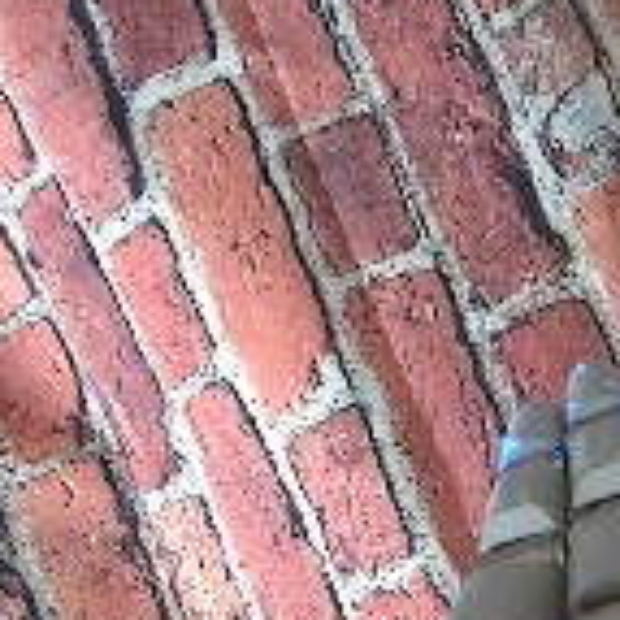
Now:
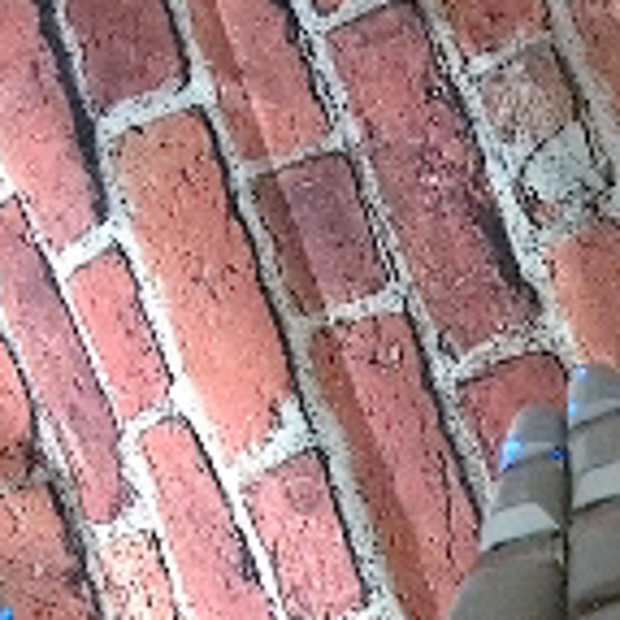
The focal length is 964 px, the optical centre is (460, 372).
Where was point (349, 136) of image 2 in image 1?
[374, 98]
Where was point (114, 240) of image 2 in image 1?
[152, 213]
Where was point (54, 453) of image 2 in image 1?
[101, 426]
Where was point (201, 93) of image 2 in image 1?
[228, 64]
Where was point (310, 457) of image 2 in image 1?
[350, 413]
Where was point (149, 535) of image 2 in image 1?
[197, 500]
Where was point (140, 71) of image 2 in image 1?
[168, 47]
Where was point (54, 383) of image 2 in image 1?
[98, 358]
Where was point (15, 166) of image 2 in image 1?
[51, 148]
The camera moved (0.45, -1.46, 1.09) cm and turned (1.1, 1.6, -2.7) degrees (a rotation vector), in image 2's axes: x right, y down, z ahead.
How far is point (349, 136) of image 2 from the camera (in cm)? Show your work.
Same point in image 1: (374, 98)
Lens distortion: small, but non-square pixels can throw off triangulation
Depth by eye ≈ 55.9 cm
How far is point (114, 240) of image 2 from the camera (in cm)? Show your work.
Same point in image 1: (152, 213)
Lens distortion: small, but non-square pixels can throw off triangulation
Depth by eye ≈ 55.0 cm
